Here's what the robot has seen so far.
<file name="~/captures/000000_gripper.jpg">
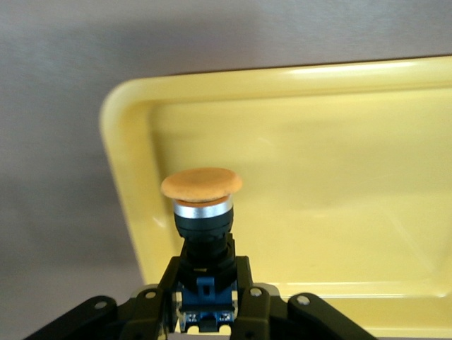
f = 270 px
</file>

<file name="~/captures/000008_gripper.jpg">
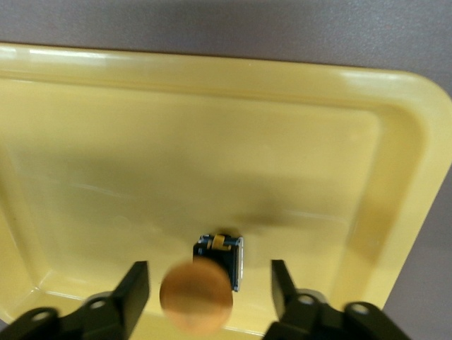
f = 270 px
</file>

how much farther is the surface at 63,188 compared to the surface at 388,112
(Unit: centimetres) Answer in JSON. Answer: {"answer_cm": 7.7}
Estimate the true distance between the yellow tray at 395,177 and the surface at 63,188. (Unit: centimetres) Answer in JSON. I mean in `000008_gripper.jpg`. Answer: {"answer_cm": 23.2}
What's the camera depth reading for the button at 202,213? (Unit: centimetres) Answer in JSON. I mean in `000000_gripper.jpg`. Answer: {"answer_cm": 12.4}
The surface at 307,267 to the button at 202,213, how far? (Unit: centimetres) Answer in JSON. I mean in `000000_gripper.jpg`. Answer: {"answer_cm": 19.4}
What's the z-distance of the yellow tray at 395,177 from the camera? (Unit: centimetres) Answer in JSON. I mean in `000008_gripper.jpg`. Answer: {"answer_cm": 14.9}
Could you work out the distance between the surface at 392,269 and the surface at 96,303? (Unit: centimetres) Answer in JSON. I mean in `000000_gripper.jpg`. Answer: {"answer_cm": 27.4}
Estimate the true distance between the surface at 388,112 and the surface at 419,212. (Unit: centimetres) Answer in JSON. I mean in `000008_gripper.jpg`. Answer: {"answer_cm": 5.6}
